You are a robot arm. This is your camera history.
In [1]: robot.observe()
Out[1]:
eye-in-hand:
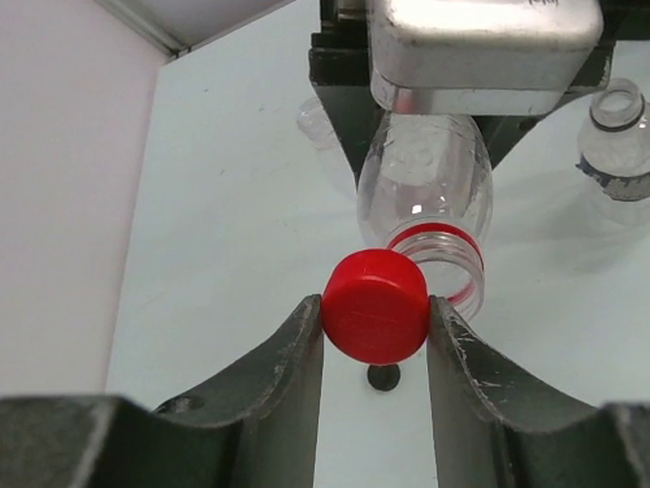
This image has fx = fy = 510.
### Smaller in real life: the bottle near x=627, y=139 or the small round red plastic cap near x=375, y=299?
The small round red plastic cap

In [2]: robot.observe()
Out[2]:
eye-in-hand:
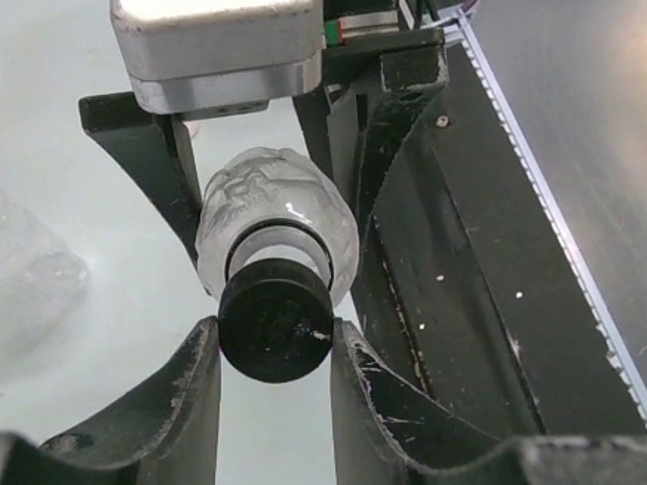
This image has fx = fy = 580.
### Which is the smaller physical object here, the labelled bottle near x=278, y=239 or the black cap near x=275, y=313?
The black cap

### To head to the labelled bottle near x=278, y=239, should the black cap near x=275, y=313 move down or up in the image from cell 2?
Up

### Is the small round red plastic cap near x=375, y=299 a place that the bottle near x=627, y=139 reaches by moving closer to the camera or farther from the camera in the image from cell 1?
Closer

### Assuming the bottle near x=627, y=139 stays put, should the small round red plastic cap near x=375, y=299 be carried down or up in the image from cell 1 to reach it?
Up

